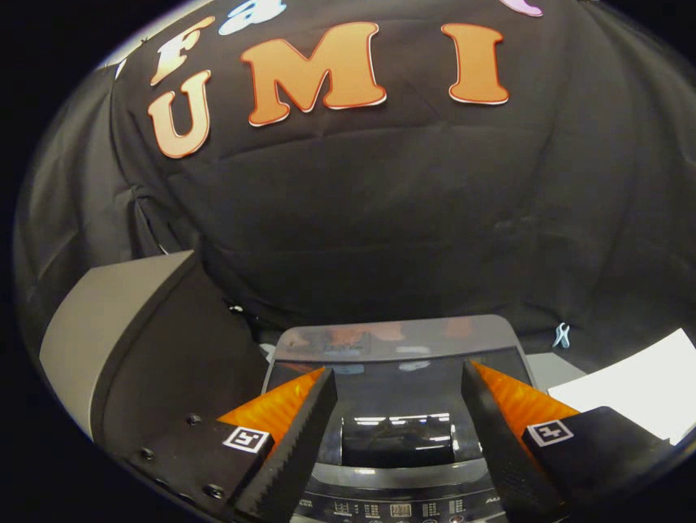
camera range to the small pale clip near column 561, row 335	898 millimeters
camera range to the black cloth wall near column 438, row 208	728 millimeters
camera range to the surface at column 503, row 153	577 millimeters
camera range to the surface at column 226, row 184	802 millimeters
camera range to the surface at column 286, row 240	911 millimeters
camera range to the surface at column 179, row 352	241 millimeters
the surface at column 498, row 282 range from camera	869 millimeters
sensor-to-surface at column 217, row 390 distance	276 millimeters
